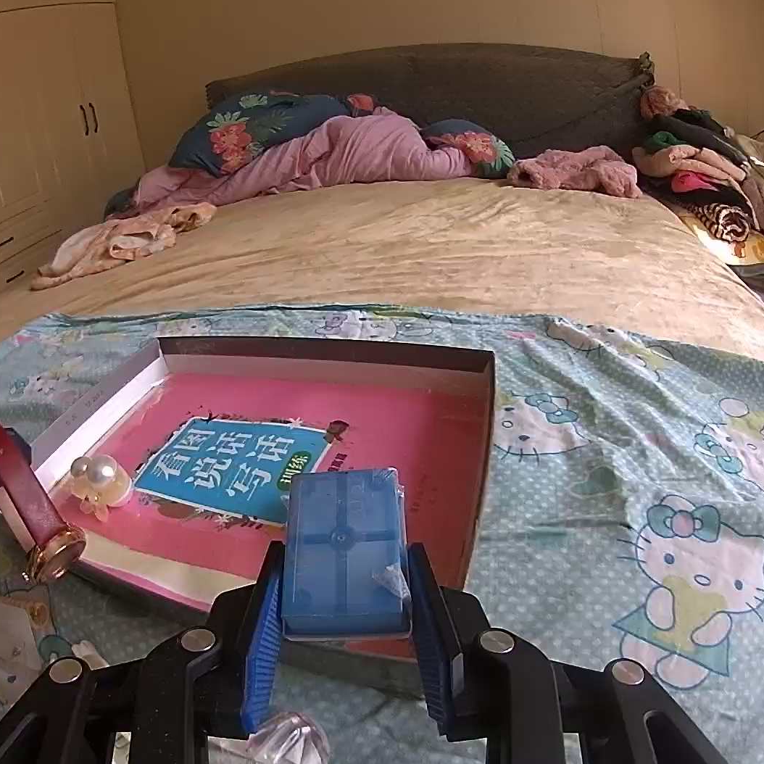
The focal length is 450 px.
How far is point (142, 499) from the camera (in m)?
0.268
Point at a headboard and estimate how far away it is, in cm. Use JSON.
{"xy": [565, 99], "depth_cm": 123.5}
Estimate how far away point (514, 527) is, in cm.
22.4
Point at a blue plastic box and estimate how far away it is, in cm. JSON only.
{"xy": [343, 583], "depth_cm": 9.8}
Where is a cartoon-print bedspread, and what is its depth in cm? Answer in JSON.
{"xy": [702, 515], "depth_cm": 19.1}
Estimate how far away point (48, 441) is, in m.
0.286
